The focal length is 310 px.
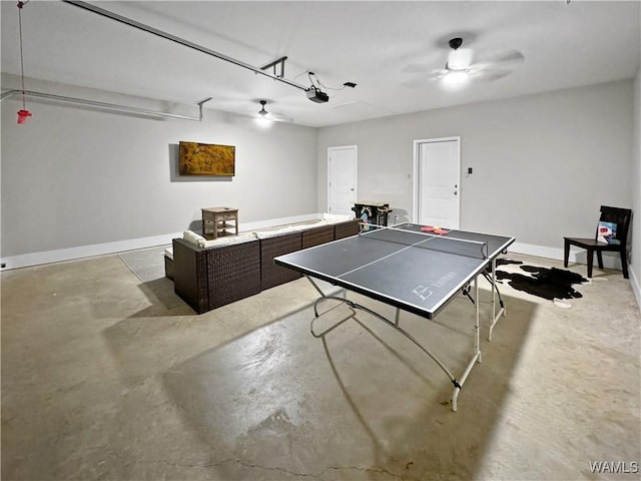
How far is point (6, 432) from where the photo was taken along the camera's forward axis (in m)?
1.63

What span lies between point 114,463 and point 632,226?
5677 millimetres

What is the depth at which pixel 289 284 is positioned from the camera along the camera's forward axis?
3.83 meters

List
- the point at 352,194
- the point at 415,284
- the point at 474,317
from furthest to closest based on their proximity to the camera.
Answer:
the point at 352,194
the point at 474,317
the point at 415,284

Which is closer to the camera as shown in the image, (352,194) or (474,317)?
(474,317)

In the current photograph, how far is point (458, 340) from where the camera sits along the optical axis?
8.26 ft

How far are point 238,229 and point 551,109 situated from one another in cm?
609

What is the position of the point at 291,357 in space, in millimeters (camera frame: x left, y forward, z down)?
(212, 2307, 867)

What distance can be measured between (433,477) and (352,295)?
7.11ft

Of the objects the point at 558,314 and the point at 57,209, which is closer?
the point at 558,314

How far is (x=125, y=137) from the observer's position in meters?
5.25

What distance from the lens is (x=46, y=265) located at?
4578 millimetres

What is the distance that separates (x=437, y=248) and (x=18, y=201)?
18.1 feet

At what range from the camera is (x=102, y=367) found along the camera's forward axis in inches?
86.5

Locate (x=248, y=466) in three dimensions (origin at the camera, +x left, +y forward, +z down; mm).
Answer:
(332, 1441, 1049)

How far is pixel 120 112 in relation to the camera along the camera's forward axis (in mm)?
5137

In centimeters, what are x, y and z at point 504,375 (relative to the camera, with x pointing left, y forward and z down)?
(-123, 208, 90)

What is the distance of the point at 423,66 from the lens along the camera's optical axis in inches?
147

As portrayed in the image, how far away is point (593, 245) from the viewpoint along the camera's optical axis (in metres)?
3.94

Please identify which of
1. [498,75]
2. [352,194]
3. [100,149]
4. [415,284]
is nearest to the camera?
[415,284]

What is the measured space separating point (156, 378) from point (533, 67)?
5.04 m

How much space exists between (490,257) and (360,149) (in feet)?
18.2

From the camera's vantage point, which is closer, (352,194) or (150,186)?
(150,186)
